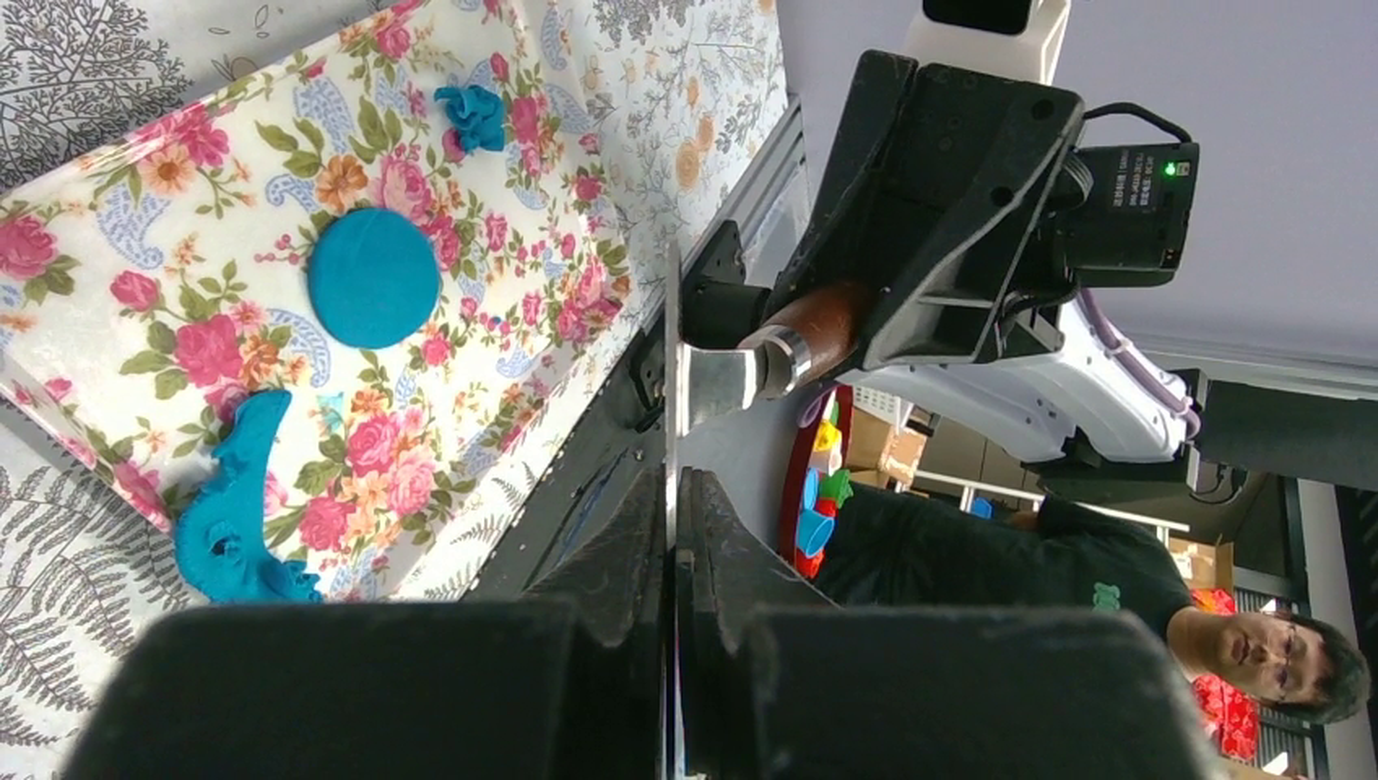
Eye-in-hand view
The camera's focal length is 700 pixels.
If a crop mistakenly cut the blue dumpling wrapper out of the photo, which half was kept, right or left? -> Right.
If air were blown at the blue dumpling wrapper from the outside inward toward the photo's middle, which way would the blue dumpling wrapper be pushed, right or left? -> Right.
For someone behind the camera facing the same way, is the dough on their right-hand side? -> No.
